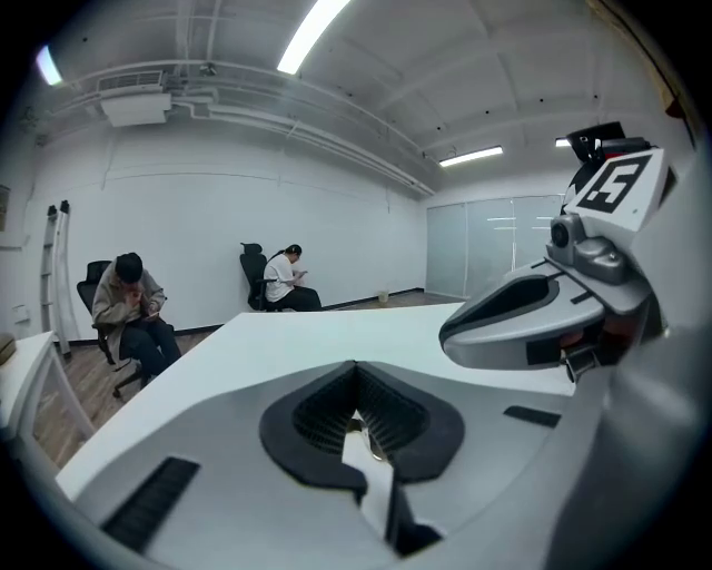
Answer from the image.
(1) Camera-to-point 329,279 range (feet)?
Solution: 9.4 ft
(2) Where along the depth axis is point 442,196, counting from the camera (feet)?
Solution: 12.6 ft
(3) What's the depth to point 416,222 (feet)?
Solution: 14.0 ft
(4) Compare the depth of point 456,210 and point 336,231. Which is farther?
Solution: point 456,210
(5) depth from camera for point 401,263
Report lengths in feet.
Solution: 13.1 ft
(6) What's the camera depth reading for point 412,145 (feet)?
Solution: 9.5 ft
